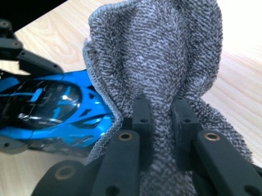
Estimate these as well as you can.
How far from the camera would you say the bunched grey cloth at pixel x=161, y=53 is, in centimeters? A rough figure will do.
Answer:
around 10 centimeters
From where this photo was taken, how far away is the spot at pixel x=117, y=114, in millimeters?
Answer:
around 98 millimeters
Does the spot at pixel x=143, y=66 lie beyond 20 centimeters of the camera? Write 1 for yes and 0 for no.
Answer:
0
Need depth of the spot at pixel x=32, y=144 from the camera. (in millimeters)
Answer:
around 128 millimeters
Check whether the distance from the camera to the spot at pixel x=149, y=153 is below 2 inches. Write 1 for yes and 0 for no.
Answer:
0
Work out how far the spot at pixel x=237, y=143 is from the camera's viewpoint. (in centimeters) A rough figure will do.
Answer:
around 9 centimeters
